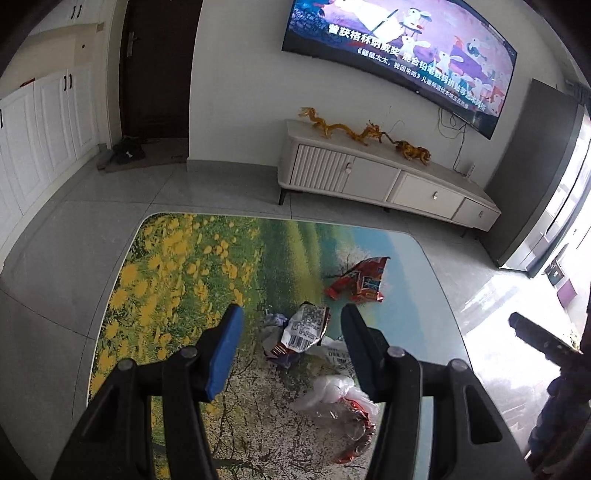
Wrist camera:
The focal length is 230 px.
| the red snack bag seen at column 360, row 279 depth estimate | 31 centimeters. |
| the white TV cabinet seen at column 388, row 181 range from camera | 114 centimeters. |
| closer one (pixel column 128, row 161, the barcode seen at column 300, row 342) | The barcode seen at column 300, row 342. |
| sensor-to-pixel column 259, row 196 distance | 127 centimeters. |
